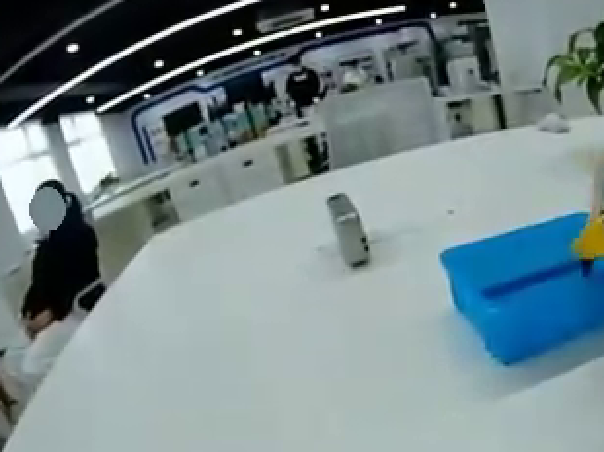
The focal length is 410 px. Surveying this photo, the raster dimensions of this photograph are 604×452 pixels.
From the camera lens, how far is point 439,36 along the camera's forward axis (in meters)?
4.777

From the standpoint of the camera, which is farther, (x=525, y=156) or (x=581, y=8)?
(x=581, y=8)

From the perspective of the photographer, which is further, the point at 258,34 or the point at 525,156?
the point at 258,34

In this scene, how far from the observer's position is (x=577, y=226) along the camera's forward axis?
0.347 meters

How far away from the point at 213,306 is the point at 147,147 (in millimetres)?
5707

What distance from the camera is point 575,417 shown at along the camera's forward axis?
19.5 cm

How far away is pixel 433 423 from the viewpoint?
24.2cm

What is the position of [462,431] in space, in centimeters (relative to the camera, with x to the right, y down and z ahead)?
(10.0, 13.3, 22.6)

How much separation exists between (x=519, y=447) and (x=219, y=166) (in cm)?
264.5

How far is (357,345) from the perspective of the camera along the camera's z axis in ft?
1.174

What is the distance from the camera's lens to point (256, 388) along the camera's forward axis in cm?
34.8

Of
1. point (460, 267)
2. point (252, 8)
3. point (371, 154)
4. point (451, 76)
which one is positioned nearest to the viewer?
point (460, 267)

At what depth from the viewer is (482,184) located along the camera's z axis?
26.51 inches

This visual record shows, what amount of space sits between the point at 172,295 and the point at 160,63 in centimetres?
565.4

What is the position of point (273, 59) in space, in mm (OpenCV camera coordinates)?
(-468, -2247, 5253)

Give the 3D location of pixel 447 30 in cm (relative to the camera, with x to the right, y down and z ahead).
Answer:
(173.3, -265.1, 474.5)

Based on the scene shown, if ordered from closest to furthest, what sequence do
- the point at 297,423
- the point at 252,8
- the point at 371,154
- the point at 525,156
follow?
the point at 297,423 → the point at 525,156 → the point at 371,154 → the point at 252,8

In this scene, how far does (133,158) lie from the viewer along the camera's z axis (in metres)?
5.824

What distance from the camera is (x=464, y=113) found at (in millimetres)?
3563

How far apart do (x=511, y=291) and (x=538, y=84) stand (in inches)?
130.96

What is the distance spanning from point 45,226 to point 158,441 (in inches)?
66.27

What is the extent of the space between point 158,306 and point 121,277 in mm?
321

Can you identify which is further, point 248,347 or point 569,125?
point 569,125
